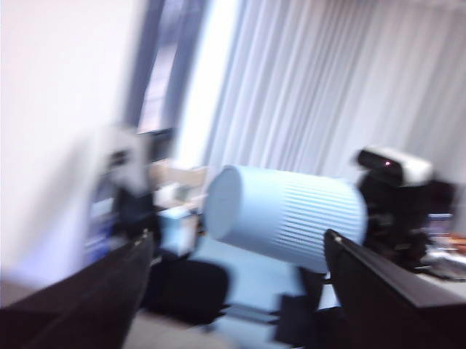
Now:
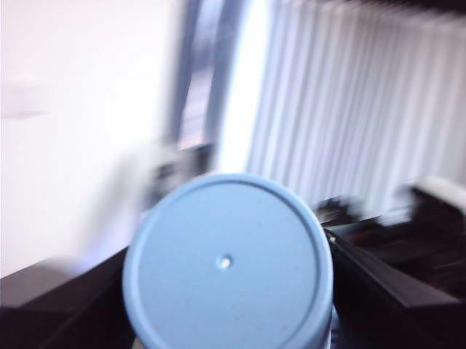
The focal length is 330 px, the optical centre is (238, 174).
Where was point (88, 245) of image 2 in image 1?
[33, 243]
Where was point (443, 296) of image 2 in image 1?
on the gripper
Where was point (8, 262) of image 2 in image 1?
out of view
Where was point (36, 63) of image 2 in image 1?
out of view
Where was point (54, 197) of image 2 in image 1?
out of view
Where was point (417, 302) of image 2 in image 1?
on the gripper
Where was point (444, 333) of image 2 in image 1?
on the gripper
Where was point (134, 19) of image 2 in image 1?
out of view
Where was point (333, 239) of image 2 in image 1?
on the gripper
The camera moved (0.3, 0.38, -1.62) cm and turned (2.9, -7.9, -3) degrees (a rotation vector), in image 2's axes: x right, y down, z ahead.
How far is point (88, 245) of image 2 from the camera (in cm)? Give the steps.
Same point in image 1: (33, 243)
Lens distortion: small
Without the rotation = (33, 243) rotated by (-2.9, 7.9, 3) degrees = (86, 246)
Parallax in x = 86 - 88 = -2 px, too small to triangulate
Depth: about 124.9 cm
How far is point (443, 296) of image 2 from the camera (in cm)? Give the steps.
Same point in image 1: it moves with the camera, so can't triangulate
Depth: about 8.1 cm
